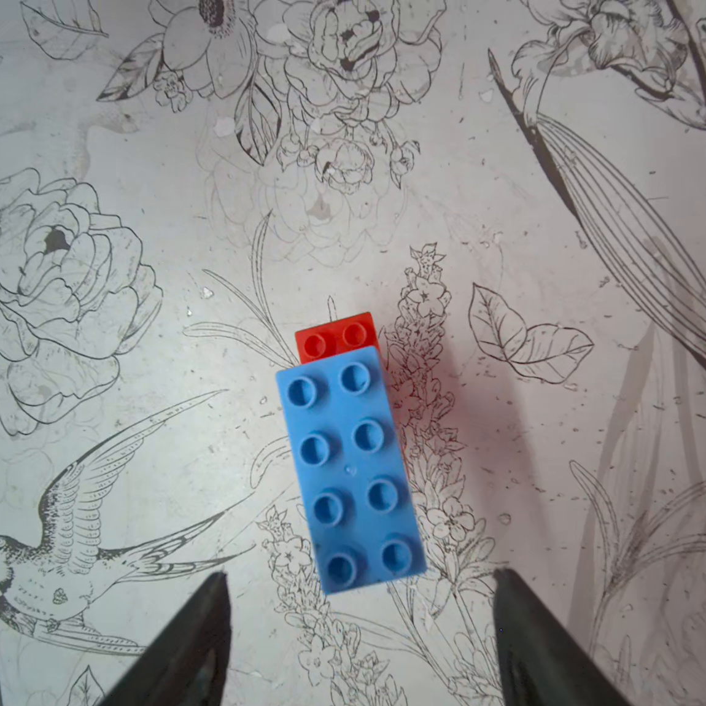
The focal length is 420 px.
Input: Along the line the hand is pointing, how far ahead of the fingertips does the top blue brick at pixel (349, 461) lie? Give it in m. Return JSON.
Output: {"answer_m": 0.03}
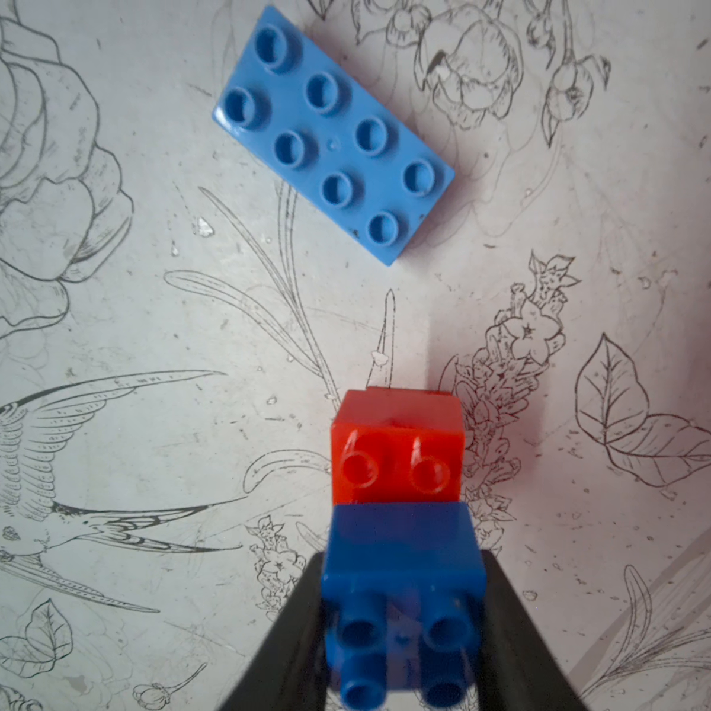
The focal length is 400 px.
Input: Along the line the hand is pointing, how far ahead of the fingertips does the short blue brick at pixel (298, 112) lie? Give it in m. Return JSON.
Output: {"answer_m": 0.06}
